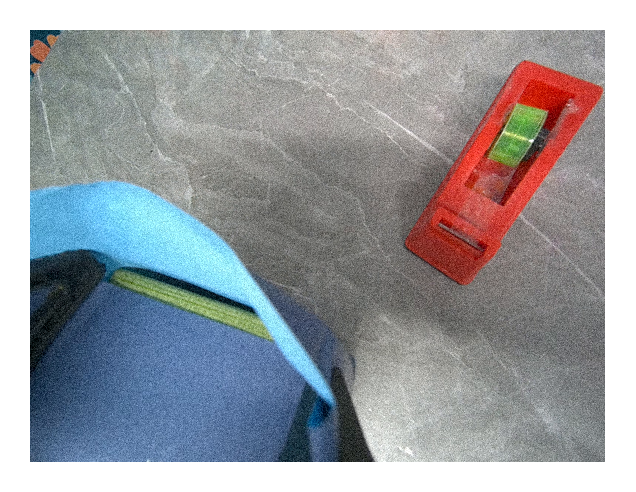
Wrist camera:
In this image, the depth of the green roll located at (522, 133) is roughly 16 cm.
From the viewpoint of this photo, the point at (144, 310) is 12 cm away.
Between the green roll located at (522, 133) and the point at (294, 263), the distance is 20 cm.
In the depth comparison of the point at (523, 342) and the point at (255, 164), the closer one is the point at (523, 342).
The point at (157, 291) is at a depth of 12 cm.
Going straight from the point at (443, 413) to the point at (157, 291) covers 21 cm.
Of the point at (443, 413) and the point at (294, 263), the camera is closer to the point at (443, 413).
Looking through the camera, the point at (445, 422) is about 19 cm away.
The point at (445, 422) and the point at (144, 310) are 22 cm apart.
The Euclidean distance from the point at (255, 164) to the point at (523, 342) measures 30 cm.
